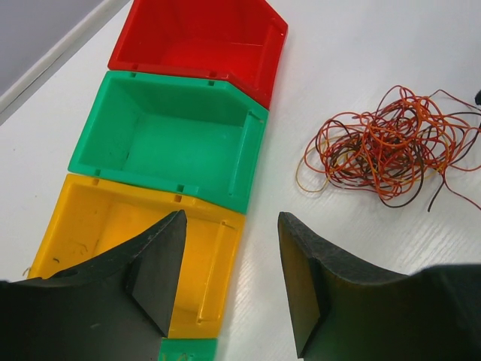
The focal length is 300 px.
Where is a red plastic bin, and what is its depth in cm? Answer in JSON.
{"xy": [229, 40], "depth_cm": 39.8}
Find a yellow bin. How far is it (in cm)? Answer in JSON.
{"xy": [99, 213], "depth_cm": 33.3}
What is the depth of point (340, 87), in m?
0.36
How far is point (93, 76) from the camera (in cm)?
41.7
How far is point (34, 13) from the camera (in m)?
0.41
